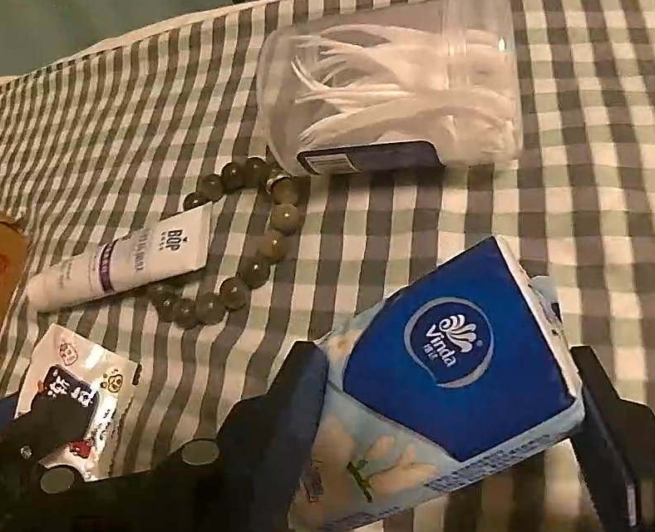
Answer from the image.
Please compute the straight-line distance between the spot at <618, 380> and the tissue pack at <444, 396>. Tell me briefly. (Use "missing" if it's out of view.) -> Approximately 7.2 centimeters.
